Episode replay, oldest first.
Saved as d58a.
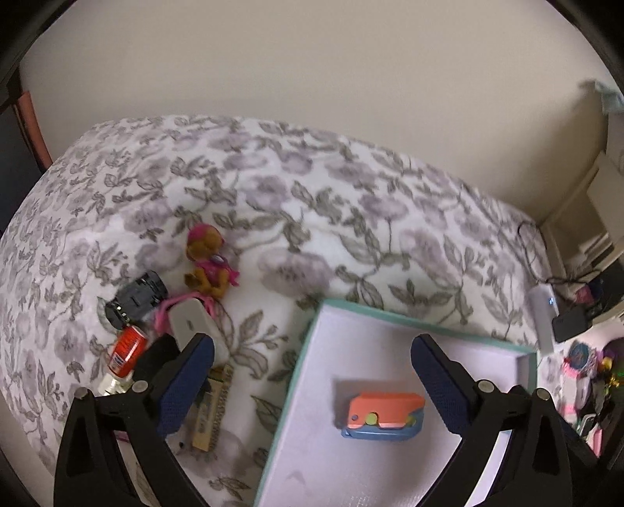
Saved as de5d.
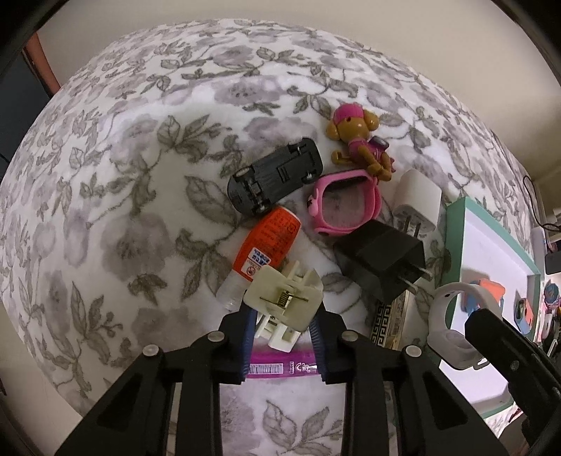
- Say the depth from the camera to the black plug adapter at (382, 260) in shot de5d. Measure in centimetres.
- That's 11.3 cm.
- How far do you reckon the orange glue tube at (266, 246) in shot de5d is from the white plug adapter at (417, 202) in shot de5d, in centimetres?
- Roughly 12.8 cm.
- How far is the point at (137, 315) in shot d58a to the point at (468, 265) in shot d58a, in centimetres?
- The distance is about 40.1 cm.
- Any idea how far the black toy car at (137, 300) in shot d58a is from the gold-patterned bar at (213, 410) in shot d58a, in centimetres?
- roughly 12.5 cm
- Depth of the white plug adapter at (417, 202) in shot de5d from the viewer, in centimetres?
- That's 15.0 cm.
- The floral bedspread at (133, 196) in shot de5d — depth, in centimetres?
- Close to 15.8 cm.
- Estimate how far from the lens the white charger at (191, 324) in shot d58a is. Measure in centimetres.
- Looks like 15.2 cm.
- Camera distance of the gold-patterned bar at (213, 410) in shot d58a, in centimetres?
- It's about 15.6 cm away.
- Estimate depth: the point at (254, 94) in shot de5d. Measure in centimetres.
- 19.6 cm or so.
